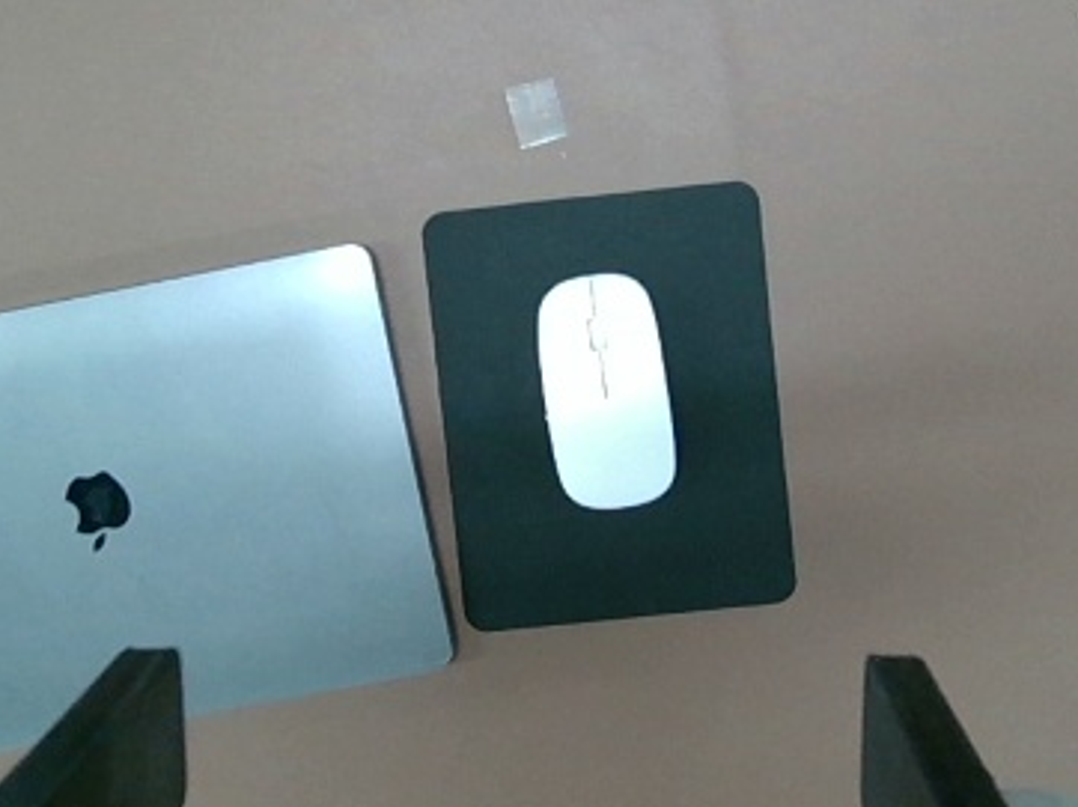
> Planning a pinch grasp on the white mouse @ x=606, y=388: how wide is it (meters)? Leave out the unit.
0.057
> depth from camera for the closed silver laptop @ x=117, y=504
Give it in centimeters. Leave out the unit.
55.6
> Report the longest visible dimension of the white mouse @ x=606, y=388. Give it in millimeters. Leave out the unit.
112
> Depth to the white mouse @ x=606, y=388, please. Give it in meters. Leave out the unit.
0.543
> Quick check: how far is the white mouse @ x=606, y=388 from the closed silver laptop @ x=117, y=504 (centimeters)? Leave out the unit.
24.4
